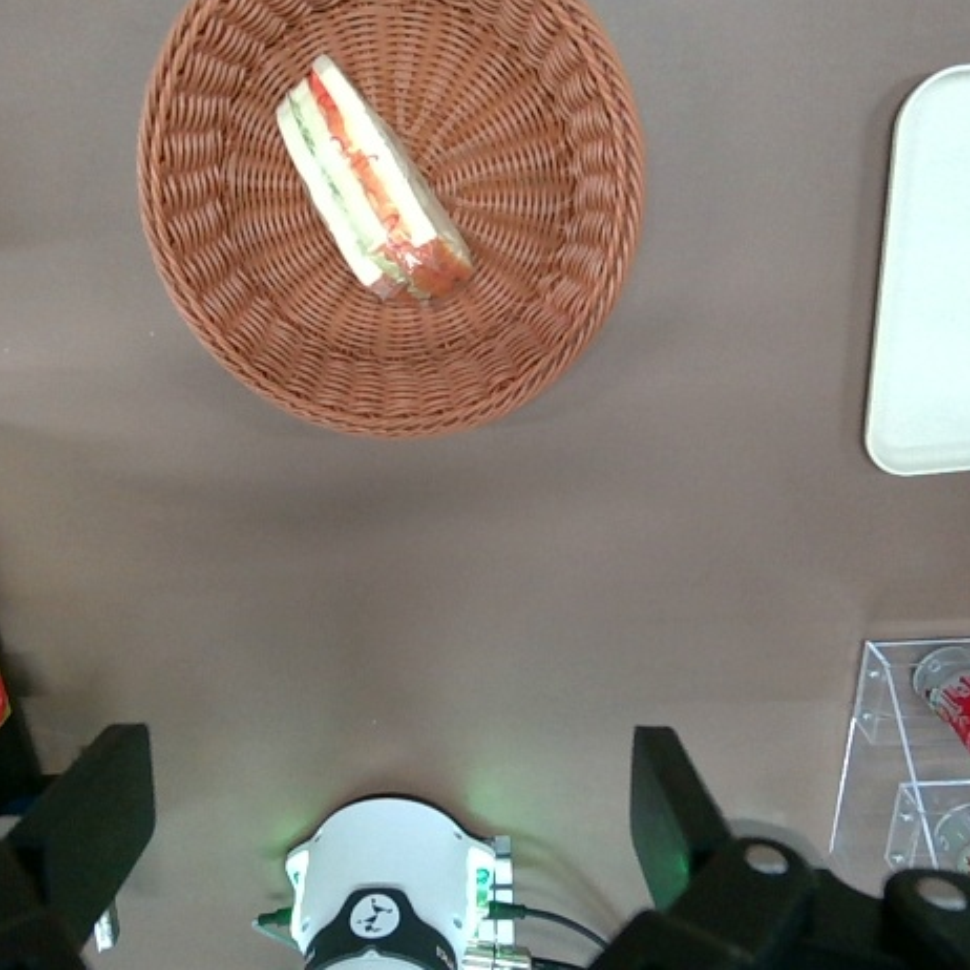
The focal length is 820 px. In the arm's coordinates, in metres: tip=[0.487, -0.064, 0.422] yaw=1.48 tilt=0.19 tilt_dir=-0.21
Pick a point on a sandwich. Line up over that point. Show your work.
Sandwich: pixel (399, 244)
Going straight down, the gripper lands at: (450, 341)
Error right in the picture ≈ -0.021 m
Error up in the picture ≈ 0.072 m
Picture right, in the arm's axes = (cos(yaw), sin(yaw)) = (cos(1.48), sin(1.48)) = (0.091, 0.996)
Picture up, in the arm's axes = (-sin(yaw), cos(yaw)) = (-0.996, 0.091)
Move = error right * picture right + error up * picture up = -0.021 * (0.091, 0.996) + 0.072 * (-0.996, 0.091) = (-0.074, -0.014) m
Target = tip + move = (0.487, -0.064) + (-0.074, -0.014) = (0.413, -0.078) m
Length of the move = sqrt((-0.074)^2 + (-0.014)^2) = 0.075 m
Lined up before moving (within 0.02 m)? 0.075 >= 0.02, so no
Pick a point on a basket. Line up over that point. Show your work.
Basket: pixel (483, 61)
Going straight down, the gripper lands at: (450, 341)
Error right in the picture ≈ 0.023 m
Error up in the picture ≈ 0.167 m
Picture right, in the arm's axes = (cos(yaw), sin(yaw)) = (cos(1.48), sin(1.48)) = (0.091, 0.996)
Picture up, in the arm's axes = (-sin(yaw), cos(yaw)) = (-0.996, 0.091)
Move = error right * picture right + error up * picture up = 0.023 * (0.091, 0.996) + 0.167 * (-0.996, 0.091) = (-0.164, 0.038) m
Target = tip + move = (0.487, -0.064) + (-0.164, 0.038) = (0.323, -0.026) m
Length of the move = sqrt((-0.164)^2 + 0.038^2) = 0.168 m
Lined up before moving (within 0.02 m)? 0.168 >= 0.02, so no
